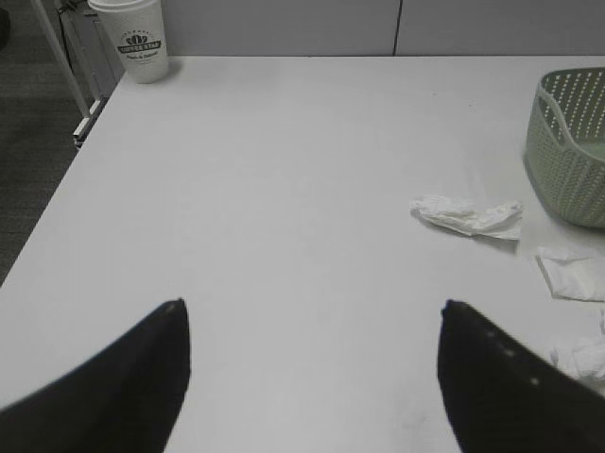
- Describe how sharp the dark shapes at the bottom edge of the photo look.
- The dark shapes at the bottom edge are blurry and out of focus.
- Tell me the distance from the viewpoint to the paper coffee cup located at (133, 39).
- 58.6 cm.
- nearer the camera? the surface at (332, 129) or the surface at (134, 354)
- The surface at (134, 354).
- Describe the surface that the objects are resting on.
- The objects are resting on a plain, smooth white tabletop.
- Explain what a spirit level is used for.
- A spirit level is used to check whether a surface is perfectly horizontal or vertical.
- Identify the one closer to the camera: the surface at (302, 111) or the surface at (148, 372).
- The surface at (148, 372).
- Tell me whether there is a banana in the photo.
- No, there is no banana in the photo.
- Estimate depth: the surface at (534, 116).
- 46.8 cm.
